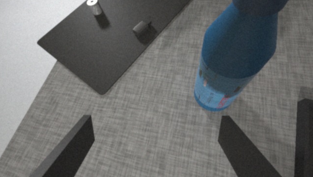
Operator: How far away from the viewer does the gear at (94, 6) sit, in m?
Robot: 0.317 m.
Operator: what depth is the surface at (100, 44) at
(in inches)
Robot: 11.7 in.
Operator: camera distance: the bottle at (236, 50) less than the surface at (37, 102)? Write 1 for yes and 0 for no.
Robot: 1
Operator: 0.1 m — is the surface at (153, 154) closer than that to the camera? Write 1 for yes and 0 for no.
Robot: 0
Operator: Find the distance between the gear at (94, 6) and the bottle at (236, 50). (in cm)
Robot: 31.0 cm.
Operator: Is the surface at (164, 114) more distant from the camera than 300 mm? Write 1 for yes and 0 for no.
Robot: 0
